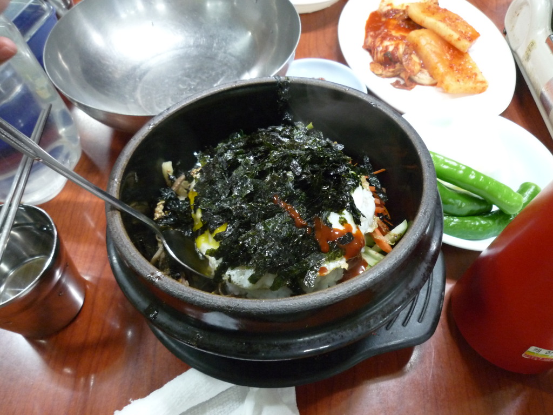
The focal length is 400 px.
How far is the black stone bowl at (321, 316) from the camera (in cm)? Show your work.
Opposite edges: (107, 231), (442, 231)
True size ≈ 20.4 cm
Size in pixels = 442 - 107 = 335 px
Depth = focal length * true size / size in pixels = 400 * 20.4 / 335 = 24.4 cm
